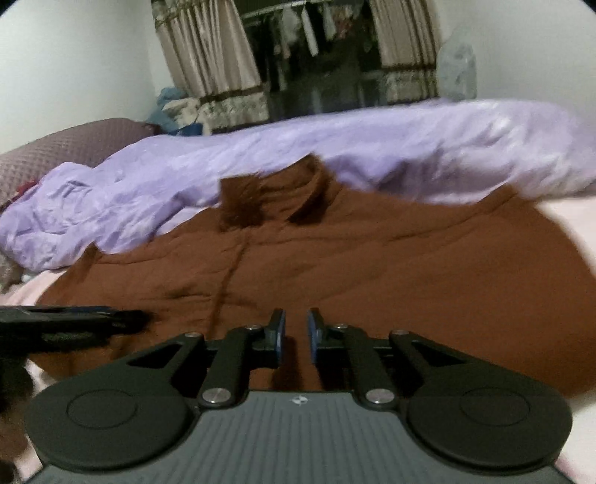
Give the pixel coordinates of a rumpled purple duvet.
(410, 149)
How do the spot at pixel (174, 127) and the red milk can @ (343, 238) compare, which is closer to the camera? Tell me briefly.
This photo doesn't show any red milk can.
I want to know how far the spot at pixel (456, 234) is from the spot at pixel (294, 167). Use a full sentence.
The spot at pixel (294, 167) lies at a distance from the spot at pixel (456, 234) of about 27 cm.
